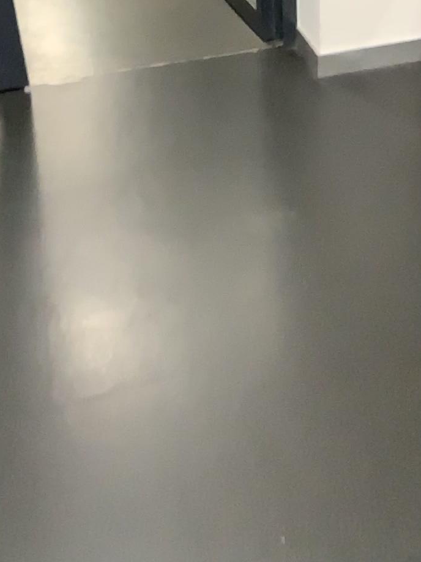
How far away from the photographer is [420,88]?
301cm

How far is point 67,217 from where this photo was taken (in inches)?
101

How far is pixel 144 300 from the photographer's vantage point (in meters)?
2.27

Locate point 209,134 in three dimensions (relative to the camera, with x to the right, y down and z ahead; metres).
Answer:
(0.00, -0.43, 2.88)

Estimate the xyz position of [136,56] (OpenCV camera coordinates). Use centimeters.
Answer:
(-26, -79, 341)

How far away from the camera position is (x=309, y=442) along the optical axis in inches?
74.6

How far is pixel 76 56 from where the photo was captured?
134 inches

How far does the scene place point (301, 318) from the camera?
2182mm

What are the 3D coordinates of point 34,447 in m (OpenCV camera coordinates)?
(-0.34, 0.32, 1.94)

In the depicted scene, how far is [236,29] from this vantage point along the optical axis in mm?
3561

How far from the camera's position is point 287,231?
2446mm

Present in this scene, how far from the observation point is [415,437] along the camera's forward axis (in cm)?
188
